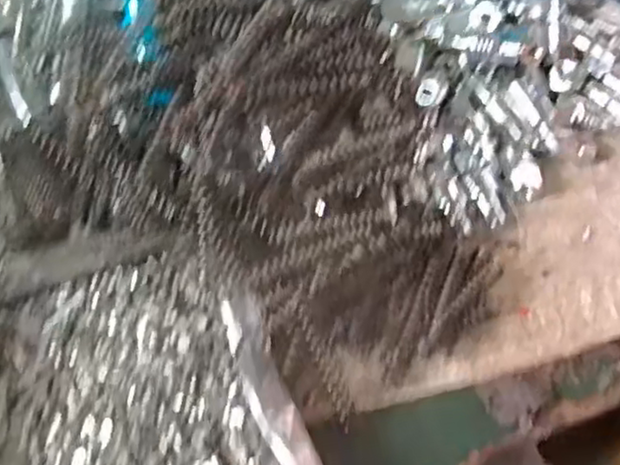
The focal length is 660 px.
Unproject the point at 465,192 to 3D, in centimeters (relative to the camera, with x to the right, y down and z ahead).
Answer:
(9.8, -2.9, 43.3)

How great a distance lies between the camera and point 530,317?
16.05 inches

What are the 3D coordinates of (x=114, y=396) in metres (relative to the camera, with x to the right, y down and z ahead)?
(-0.097, 0.077, 0.334)

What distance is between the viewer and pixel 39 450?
325mm

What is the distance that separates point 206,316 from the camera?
0.355 m

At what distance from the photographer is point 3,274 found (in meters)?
0.347

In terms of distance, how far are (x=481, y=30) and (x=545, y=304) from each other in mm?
182

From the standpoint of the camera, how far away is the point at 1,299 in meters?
0.348

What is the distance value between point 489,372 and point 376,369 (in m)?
0.062

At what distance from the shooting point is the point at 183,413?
0.334m

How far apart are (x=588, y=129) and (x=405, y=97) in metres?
0.145

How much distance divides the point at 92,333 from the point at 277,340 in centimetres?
9.6

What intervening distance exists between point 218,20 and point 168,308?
0.583 feet

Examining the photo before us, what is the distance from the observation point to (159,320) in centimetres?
35.1

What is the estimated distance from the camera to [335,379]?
349 millimetres

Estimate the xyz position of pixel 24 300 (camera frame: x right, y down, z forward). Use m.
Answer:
(-0.156, 0.035, 0.358)

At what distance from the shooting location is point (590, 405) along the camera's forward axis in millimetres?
388

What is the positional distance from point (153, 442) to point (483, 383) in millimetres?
176
